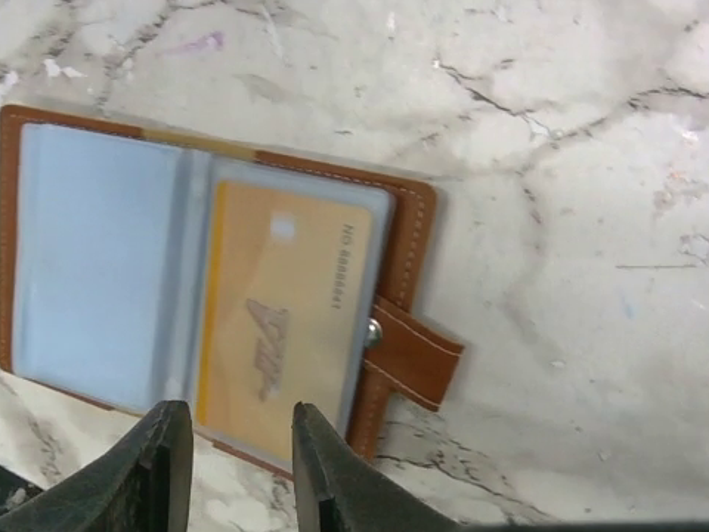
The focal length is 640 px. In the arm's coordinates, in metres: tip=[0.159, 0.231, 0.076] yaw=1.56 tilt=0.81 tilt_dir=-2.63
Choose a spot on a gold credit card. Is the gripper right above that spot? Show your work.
Gold credit card: at (291, 238)
Spot straight below the gripper: (327, 366)
Gap right in the picture ≈ -0.011 m
Gap up in the picture ≈ 0.039 m
Picture right, in the arm's axes = (cos(yaw), sin(yaw)) = (cos(1.56), sin(1.56)) = (0.011, 1.000)
Picture up, in the arm's axes = (-sin(yaw), cos(yaw)) = (-1.000, 0.011)
Move = gap right * picture right + gap up * picture up = -0.011 * (0.011, 1.000) + 0.039 * (-1.000, 0.011) = (-0.039, -0.011) m
New position = tip + move = (0.159, 0.231) + (-0.039, -0.011) = (0.120, 0.220) m
Distance to move = sqrt((-0.039)^2 + (-0.011)^2) = 0.041 m
Lined up (within 0.02 m)? 0.041 >= 0.02, so no
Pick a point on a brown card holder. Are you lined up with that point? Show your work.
Brown card holder: at (412, 359)
Spot straight below the gripper: (327, 366)
Gap right in the picture ≈ 0.025 m
Gap up in the picture ≈ 0.003 m
Picture right, in the arm's axes = (cos(yaw), sin(yaw)) = (cos(1.56), sin(1.56)) = (0.011, 1.000)
Picture up, in the arm's axes = (-sin(yaw), cos(yaw)) = (-1.000, 0.011)
Move = gap right * picture right + gap up * picture up = 0.025 * (0.011, 1.000) + 0.003 * (-1.000, 0.011) = (-0.003, 0.025) m
New position = tip + move = (0.159, 0.231) + (-0.003, 0.025) = (0.156, 0.256) m
Distance to move = sqrt((-0.003)^2 + 0.025^2) = 0.025 m
Lined up (within 0.02 m)? 0.025 >= 0.02, so no
